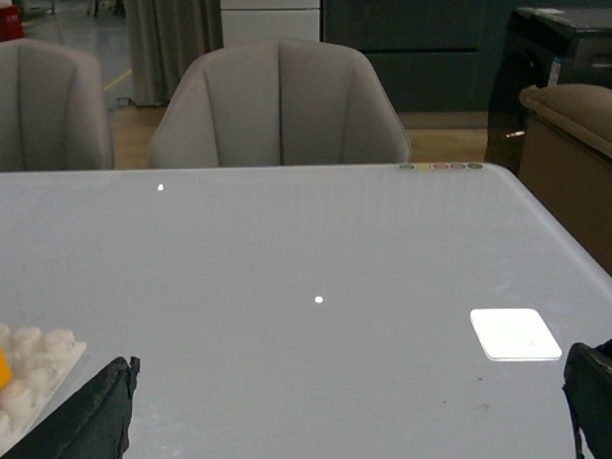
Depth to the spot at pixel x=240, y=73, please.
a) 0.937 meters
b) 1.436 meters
a) 0.937 meters
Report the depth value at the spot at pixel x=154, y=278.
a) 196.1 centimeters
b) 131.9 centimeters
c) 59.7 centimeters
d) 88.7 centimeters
c) 59.7 centimeters
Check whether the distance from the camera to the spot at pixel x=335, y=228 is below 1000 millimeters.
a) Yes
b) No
a) Yes
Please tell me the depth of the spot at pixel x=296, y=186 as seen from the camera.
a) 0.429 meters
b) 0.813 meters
b) 0.813 meters
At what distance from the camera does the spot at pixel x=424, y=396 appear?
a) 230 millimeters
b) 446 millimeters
b) 446 millimeters
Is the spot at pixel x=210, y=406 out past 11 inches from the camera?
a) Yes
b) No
a) Yes
